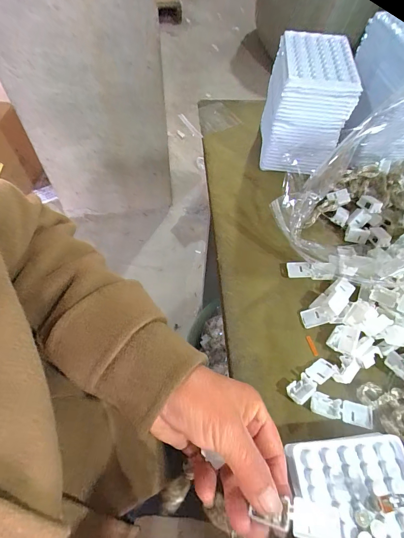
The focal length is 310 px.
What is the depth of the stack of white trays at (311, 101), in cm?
43.9
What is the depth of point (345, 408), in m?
0.291
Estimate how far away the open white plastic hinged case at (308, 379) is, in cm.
30.7
